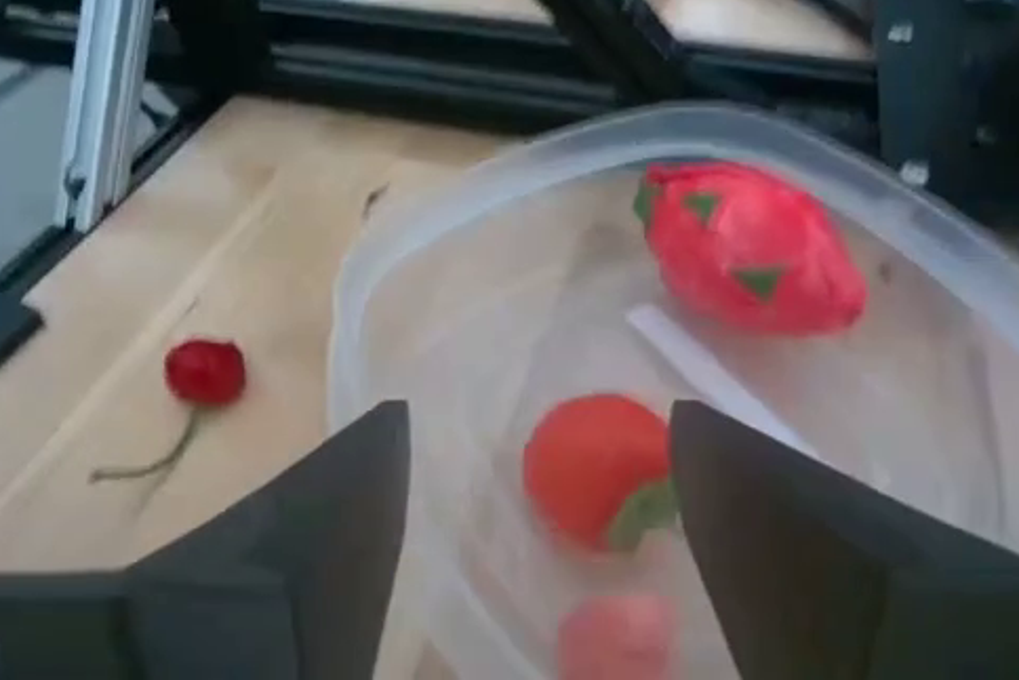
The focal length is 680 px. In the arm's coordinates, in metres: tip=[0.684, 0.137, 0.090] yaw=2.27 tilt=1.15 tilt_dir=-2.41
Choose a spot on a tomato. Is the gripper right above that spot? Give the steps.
Tomato: pixel (594, 462)
Going straight down, the gripper lands at: (549, 629)
Error right in the image ≈ 0.013 m
Error up in the image ≈ 0.027 m
Image right, in the arm's axes = (cos(yaw), sin(yaw)) = (cos(2.27), sin(2.27)) = (-0.644, 0.765)
Image up, in the arm's axes = (-sin(yaw), cos(yaw)) = (-0.765, -0.644)
Move = error right × image right + error up × image up = 0.013 × (-0.644, 0.765) + 0.027 × (-0.765, -0.644) = (-0.029, -0.007) m
Target = tip + move = (0.684, 0.137) + (-0.029, -0.007) = (0.655, 0.130) m
Distance to move = √((-0.029)² + (-0.007)²) = 0.030 m
Lined up (within 0.02 m)? 0.030 ≥ 0.02, so no
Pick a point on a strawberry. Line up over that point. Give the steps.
Strawberry: pixel (748, 247)
Going straight down, the gripper lands at: (549, 629)
Error right in the image ≈ 0.063 m
Error up in the image ≈ 0.088 m
Image right, in the arm's axes = (cos(yaw), sin(yaw)) = (cos(2.27), sin(2.27)) = (-0.644, 0.765)
Image up, in the arm's axes = (-sin(yaw), cos(yaw)) = (-0.765, -0.644)
Move = error right × image right + error up × image up = 0.063 × (-0.644, 0.765) + 0.088 × (-0.765, -0.644) = (-0.108, -0.008) m
Target = tip + move = (0.684, 0.137) + (-0.108, -0.008) = (0.576, 0.129) m
Distance to move = √((-0.108)² + (-0.008)²) = 0.108 m
Lined up before moving (within 0.02 m)? 0.108 ≥ 0.02, so no
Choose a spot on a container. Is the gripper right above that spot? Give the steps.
Container: pixel (996, 346)
Going straight down, the gripper lands at: (549, 629)
Error right in the image ≈ 0.155 m
Error up in the image ≈ 0.087 m
Image right, in the arm's axes = (cos(yaw), sin(yaw)) = (cos(2.27), sin(2.27)) = (-0.644, 0.765)
Image up, in the arm's axes = (-sin(yaw), cos(yaw)) = (-0.765, -0.644)
Move = error right × image right + error up × image up = 0.155 × (-0.644, 0.765) + 0.087 × (-0.765, -0.644) = (-0.166, 0.063) m
Target = tip + move = (0.684, 0.137) + (-0.166, 0.063) = (0.518, 0.200) m
Distance to move = √((-0.166)² + 0.063²) = 0.178 m
Lined up (within 0.02 m)? 0.178 ≥ 0.02, so no
